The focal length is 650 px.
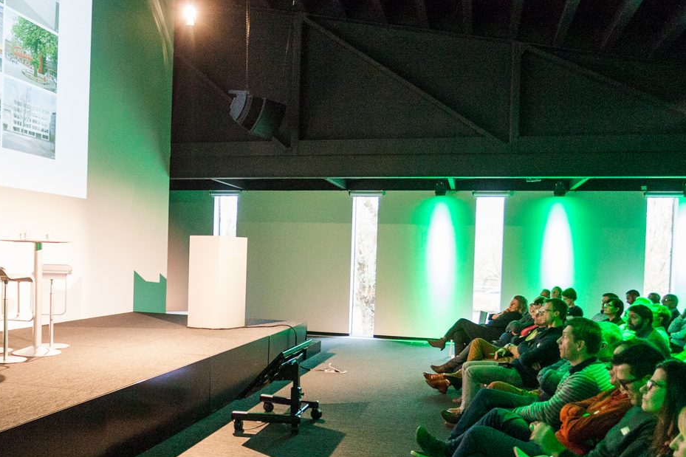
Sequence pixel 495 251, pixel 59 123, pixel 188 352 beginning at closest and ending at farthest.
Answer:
pixel 188 352
pixel 59 123
pixel 495 251

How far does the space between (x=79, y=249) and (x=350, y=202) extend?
16.4ft

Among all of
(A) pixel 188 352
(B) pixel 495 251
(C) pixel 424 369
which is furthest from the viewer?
(B) pixel 495 251

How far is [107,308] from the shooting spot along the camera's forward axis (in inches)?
295

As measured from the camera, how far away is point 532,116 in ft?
28.0

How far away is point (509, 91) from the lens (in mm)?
8574

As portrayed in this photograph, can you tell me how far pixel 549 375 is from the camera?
401cm

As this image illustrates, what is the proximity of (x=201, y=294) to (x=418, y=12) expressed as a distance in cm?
442

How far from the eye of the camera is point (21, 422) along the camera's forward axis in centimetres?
271

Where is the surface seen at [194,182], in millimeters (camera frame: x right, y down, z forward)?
(-2388, -704, 10194)

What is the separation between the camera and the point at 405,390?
20.9 feet

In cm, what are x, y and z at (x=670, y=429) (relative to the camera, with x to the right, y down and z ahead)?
(100, 63, 209)

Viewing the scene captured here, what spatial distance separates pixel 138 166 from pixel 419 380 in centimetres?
434

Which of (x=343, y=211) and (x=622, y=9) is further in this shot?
(x=343, y=211)

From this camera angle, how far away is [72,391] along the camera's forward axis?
3405 millimetres

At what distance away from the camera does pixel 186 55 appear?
927 cm

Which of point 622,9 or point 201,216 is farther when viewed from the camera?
point 201,216

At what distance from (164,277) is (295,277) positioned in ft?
8.66

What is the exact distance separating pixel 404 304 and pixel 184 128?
4.41 metres

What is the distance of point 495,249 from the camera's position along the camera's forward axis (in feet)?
34.2

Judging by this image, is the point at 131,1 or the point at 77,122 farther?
the point at 131,1

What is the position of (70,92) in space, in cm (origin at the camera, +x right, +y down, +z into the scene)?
(-279, -137, 647)

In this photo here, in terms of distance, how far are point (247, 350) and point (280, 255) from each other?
492 cm
